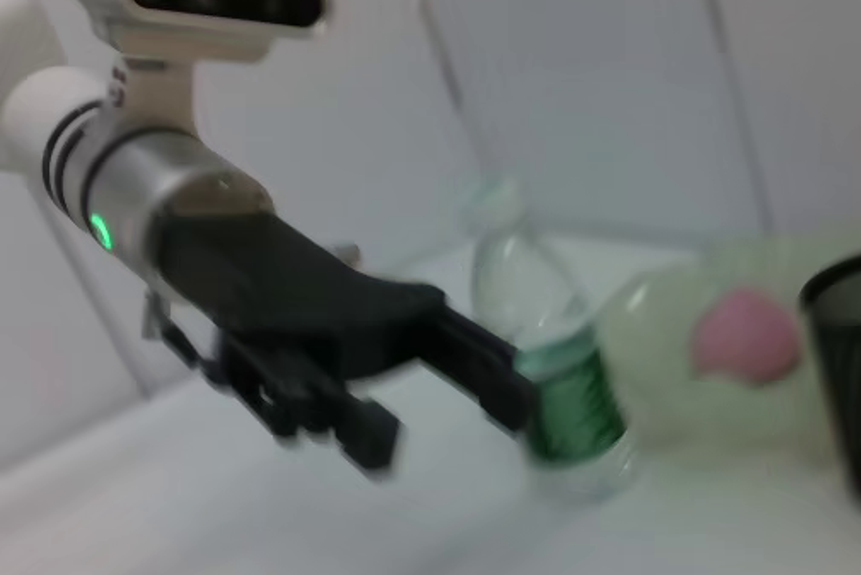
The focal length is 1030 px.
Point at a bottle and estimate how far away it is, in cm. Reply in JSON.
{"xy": [529, 301], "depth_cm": 51.2}
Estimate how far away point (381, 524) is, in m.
0.601
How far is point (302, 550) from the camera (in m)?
0.601
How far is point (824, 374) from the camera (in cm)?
45.9
